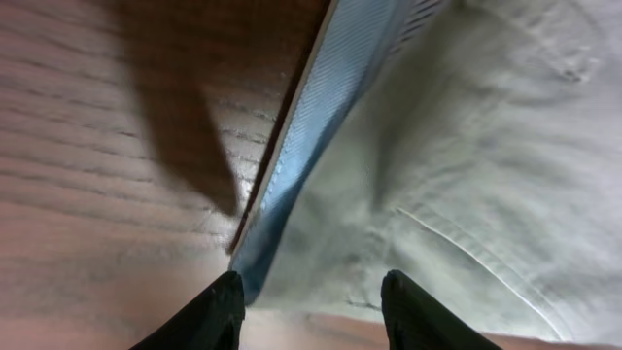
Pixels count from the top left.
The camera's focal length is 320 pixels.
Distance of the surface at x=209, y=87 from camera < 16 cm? yes
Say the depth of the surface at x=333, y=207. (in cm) 11.3 cm or so.
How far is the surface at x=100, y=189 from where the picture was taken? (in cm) It's about 9.3 cm away.
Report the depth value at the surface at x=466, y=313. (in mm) Roughly 168 mm from the viewpoint.
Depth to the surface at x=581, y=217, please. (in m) Depth: 0.143 m.
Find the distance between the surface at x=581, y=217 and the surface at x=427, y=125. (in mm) About 102 mm apart.
